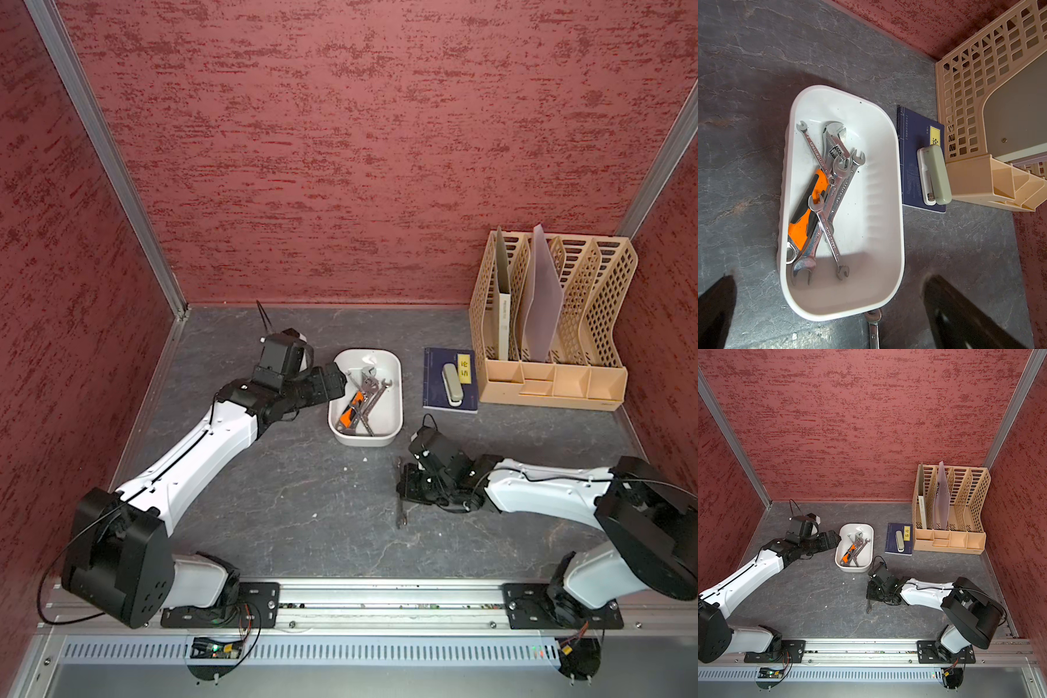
Query: does the point at 857,127 sit further than 200 millimetres away from the lens
Reply YES or NO.
Result: YES
Query: does the box near 893,181 sit further than 600 millimetres away from the lens
Reply YES or NO.
Result: NO
Query: does the point at 753,151 sit further than 510 millimetres away from the lens
Reply YES or NO.
Result: NO
Query: does the point at 862,202 sit further than 150 millimetres away from the lens
Reply YES or NO.
Result: YES
Query: does the point at 909,201 sit further than 600 millimetres away from the lens
Reply YES or NO.
Result: NO
Query: does the point at 985,172 sit further than 900 millimetres away from the lens
Reply YES or NO.
Result: NO
Query: Compared with the point at 982,19, is the point at 1015,245 closer to the camera? Reply YES or NO.
Result: NO
